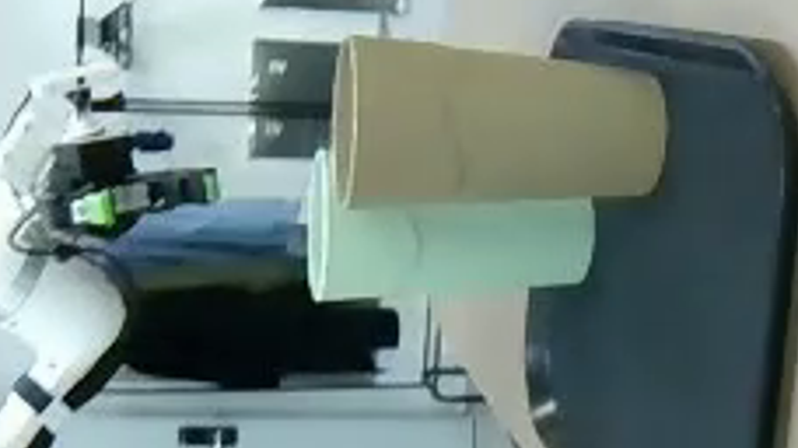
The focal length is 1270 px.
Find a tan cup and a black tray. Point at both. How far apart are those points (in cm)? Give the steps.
Tan cup: pixel (439, 124), depth ~ 58.1 cm
Black tray: pixel (656, 362), depth ~ 62.4 cm
Difference in the image plane ~ 15.3 cm
Depth difference = 62.4 - 58.1 = 4.3 cm
Distance = sqrt(difference in the image plane**2 + depth difference**2) = sqrt(15.3**2 + 4.3**2) = 15.9 cm
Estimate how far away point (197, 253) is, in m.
4.188
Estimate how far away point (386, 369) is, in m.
4.569
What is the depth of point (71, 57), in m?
4.005
